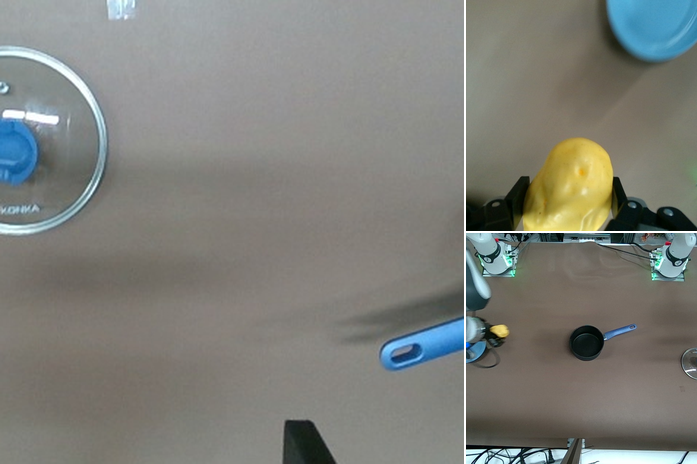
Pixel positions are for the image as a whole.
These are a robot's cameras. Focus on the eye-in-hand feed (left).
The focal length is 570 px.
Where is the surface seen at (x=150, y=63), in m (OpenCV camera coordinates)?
(-0.074, -0.152, 0.503)

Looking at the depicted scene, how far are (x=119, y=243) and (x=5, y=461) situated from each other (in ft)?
0.914

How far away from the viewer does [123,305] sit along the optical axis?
0.565 meters

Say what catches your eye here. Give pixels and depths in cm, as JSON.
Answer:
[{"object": "lid", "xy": [12, 141], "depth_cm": 45.0}, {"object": "cloth", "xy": [117, 0], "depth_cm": 48.2}]

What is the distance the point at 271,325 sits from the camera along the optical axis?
600 mm

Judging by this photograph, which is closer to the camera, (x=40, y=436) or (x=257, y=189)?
(x=257, y=189)

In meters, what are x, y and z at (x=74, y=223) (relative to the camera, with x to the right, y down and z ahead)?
(-0.152, -0.008, 0.532)

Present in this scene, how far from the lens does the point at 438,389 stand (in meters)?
0.659

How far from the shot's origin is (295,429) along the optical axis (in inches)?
5.78

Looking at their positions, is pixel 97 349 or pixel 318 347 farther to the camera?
pixel 318 347

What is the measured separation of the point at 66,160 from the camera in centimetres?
51.0

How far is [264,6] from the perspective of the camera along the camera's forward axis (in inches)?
19.96

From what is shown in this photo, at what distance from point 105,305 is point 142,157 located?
154 mm

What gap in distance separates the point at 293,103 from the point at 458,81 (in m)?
0.159

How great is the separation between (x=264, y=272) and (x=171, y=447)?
0.726 feet

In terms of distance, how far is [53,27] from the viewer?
47.8 cm

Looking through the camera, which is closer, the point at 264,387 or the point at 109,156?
the point at 109,156

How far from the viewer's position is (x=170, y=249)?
1.827 ft
